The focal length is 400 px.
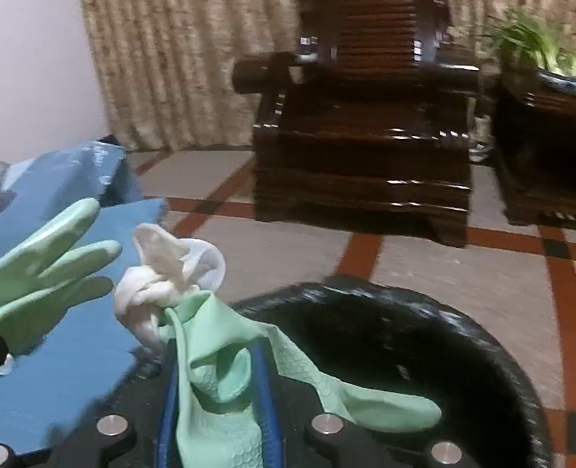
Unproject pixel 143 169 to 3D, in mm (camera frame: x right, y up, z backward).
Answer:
(-868, 400, -2280)

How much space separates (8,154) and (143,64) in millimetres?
1028

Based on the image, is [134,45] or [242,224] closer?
[242,224]

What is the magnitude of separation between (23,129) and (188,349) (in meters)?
2.426

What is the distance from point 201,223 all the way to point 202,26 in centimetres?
125.8

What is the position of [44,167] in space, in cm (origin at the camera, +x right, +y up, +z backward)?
(-70.2, 20.5, -98.6)

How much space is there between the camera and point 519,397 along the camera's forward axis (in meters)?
0.238

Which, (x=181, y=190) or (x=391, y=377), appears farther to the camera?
(x=181, y=190)

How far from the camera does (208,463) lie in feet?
0.275

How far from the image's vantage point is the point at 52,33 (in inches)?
77.70

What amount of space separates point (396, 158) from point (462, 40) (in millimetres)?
776

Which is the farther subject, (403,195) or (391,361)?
(403,195)

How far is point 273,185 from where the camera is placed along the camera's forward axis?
1456 mm

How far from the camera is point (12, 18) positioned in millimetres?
1668

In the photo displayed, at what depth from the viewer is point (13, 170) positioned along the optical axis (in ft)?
3.318

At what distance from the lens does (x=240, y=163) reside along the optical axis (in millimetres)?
2154

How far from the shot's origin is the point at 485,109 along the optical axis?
1666mm

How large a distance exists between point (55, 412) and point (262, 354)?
301 millimetres

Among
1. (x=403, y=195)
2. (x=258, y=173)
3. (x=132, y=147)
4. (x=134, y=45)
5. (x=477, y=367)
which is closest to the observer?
(x=477, y=367)

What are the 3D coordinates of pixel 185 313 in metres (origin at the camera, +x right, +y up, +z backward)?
(-0.035, -0.028, -0.131)

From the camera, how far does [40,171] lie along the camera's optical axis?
95.3 cm

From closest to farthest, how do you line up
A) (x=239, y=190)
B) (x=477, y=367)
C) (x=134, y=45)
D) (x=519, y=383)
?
(x=519, y=383), (x=477, y=367), (x=239, y=190), (x=134, y=45)

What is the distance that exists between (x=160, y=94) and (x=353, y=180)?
63.86 inches
